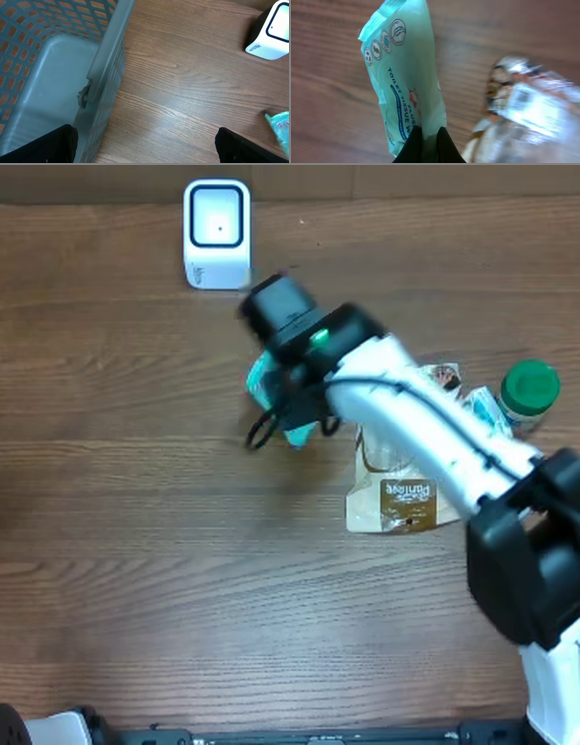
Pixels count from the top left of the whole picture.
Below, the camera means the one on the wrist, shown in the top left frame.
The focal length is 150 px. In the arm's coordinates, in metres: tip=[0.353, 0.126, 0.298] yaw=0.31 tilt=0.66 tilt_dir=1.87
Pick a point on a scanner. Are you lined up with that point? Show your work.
Scanner: at (271, 31)
Where the gripper would land if lowered vertically: (143, 117)
Gap right in the picture ≈ 0.314 m
Gap up in the picture ≈ 0.209 m
Picture right, in the arm's axes = (cos(yaw), sin(yaw)) = (cos(0.31), sin(0.31)) = (0.952, 0.305)
Picture up, in the arm's axes = (-sin(yaw), cos(yaw)) = (-0.305, 0.952)
Move = gap right × picture right + gap up × picture up = 0.314 × (0.952, 0.305) + 0.209 × (-0.305, 0.952) = (0.235, 0.295) m
New position = tip + move = (0.353, 0.126) + (0.235, 0.295) = (0.588, 0.421) m
Length of the move = √(0.235² + 0.295²) = 0.377 m
Lined up (within 0.02 m)? 0.377 ≥ 0.02, so no
